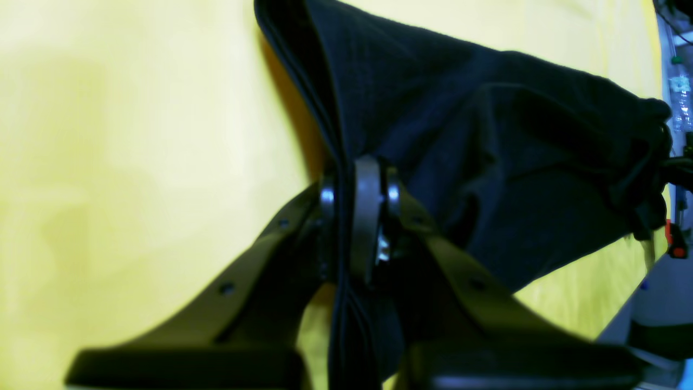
Is it more than 200 mm from the camera to the spot at (288, 47)? True or false?
=> false
Ranking the spot at (451, 267) and the spot at (188, 45) by distance from the camera, which comes out farther?
=> The spot at (188, 45), by depth.
Tell me how far into the scene the spot at (228, 53) sits, measured from the camera.
=> Looks like 128 mm.
Camera distance of the spot at (82, 303)?
=> I'd estimate 102 mm.
Depth of the spot at (468, 17) from the viewer?
=> Roughly 223 mm.
Give me the range from the camera to the spot at (253, 80).
=> Maybe 134 mm.
